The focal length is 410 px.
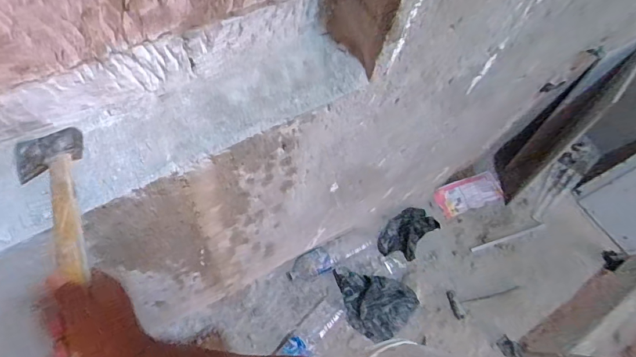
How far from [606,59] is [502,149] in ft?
1.582

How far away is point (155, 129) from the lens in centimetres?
50.4

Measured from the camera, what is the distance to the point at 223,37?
51.3cm

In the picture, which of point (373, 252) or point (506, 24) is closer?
point (506, 24)

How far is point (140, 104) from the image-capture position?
0.504m

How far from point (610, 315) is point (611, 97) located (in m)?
0.666

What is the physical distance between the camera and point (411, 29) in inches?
20.88

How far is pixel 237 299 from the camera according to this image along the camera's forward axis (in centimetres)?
133.2

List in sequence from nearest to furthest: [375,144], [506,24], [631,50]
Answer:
[506,24] → [375,144] → [631,50]

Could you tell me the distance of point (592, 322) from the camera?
137.8cm

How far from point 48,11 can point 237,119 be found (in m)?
0.233

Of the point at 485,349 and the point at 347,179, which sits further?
the point at 485,349

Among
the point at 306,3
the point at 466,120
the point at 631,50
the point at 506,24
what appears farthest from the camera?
the point at 631,50

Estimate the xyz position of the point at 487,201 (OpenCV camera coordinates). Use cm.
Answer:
(62.2, 8.8, 161.1)

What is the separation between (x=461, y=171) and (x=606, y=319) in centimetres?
61.6

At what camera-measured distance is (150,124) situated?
1.658ft

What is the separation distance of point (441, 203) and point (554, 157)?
45.8 centimetres

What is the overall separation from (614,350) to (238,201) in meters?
1.344

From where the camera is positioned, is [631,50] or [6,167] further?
[631,50]

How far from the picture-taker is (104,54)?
0.435 m

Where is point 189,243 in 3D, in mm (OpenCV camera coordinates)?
(-236, 119, 728)

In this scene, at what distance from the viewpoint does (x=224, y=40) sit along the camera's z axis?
1.699ft

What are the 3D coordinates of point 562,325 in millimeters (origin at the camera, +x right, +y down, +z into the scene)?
(758, 463, 1361)
